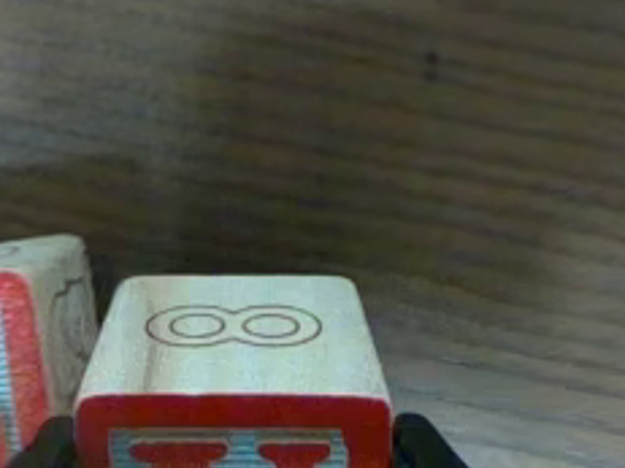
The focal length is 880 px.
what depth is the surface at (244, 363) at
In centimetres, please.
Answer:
9.0 centimetres
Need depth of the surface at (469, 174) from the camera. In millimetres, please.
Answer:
127 millimetres
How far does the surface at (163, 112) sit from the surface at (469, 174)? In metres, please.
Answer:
0.044 metres
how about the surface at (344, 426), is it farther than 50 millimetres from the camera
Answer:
Yes
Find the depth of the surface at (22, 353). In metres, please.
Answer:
0.099 metres
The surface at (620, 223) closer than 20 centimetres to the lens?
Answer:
Yes
